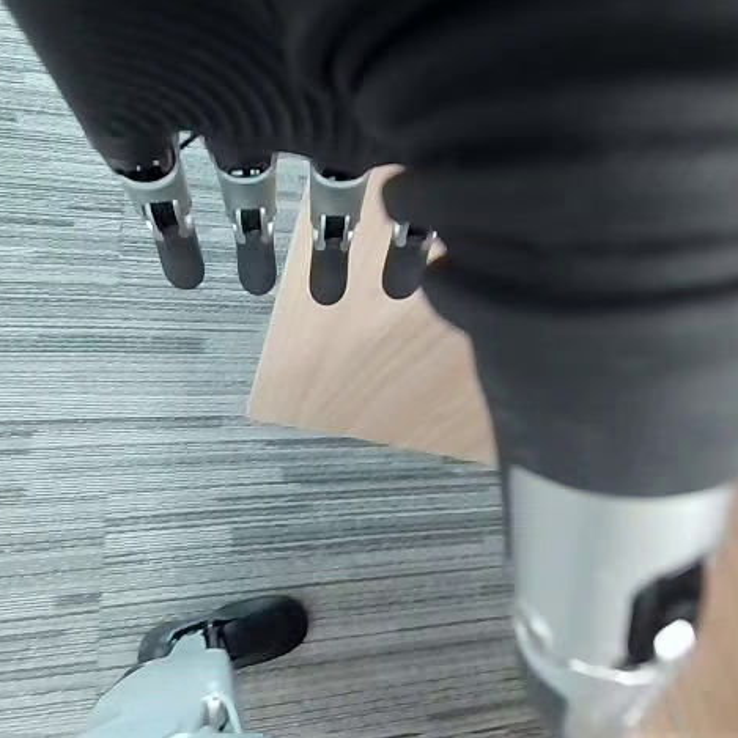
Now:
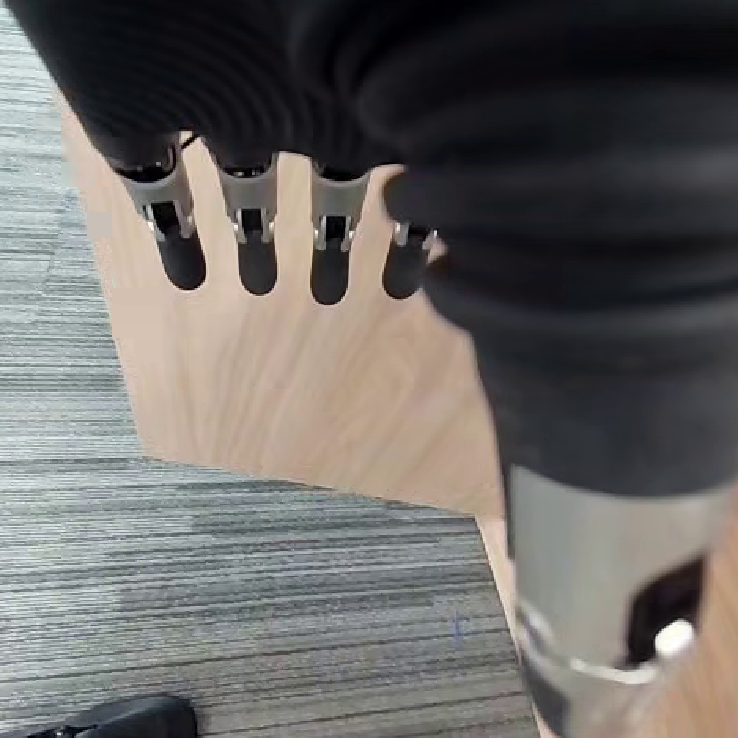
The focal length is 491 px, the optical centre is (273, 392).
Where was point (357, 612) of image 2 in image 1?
[423, 546]
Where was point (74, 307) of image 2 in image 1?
[151, 269]
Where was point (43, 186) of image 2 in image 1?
hidden
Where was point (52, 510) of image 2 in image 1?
[164, 462]
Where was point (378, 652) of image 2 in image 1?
[441, 579]
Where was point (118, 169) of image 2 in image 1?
on the gripper
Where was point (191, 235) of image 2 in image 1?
on the gripper
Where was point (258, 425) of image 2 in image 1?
[364, 398]
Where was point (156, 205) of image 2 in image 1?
on the gripper
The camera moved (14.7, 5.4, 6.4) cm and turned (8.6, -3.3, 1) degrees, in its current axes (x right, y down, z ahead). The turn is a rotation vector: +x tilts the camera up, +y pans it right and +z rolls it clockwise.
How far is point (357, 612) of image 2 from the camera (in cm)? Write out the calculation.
In image 1: (423, 546)
Lens distortion: small
With the camera's turn undone = (423, 546) rotated by (-8.6, 3.3, -1) degrees = (469, 633)
Parallax in x = 469 - 357 = 112 px
Pixels from centre = 469 - 273 = 196 px
Depth = (focal length · move right - pixels from centre · move ahead) / parallax = (491 · 14.7 - 196 · 6.4) / 112 = (7217.7 - 1254.4) / 112 = 5963.3 / 112 = 53.2 cm
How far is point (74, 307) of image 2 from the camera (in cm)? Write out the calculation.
In image 1: (151, 269)
Lens distortion: small
With the camera's turn undone = (151, 269) rotated by (-8.6, 3.3, -1) degrees = (182, 348)
Parallax in x = 182 - 74 = 108 px
Pixels from centre = 182 - 273 = -91 px
Depth = (focal length · move right - pixels from centre · move ahead) / parallax = (491 · 14.7 - (-91) · 6.4) / 108 = (7217.7 - (-582.4)) / 108 = 7800.1 / 108 = 72.2 cm
